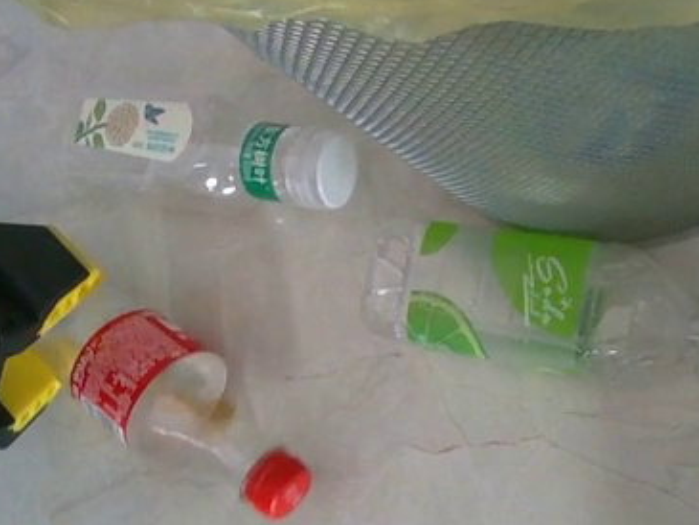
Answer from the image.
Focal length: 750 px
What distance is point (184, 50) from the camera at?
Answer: 485 mm
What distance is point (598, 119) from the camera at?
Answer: 190 mm
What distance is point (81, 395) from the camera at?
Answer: 383 mm
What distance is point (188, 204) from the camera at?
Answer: 457 mm
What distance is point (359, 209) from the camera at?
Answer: 406 mm
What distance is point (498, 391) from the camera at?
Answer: 351 mm
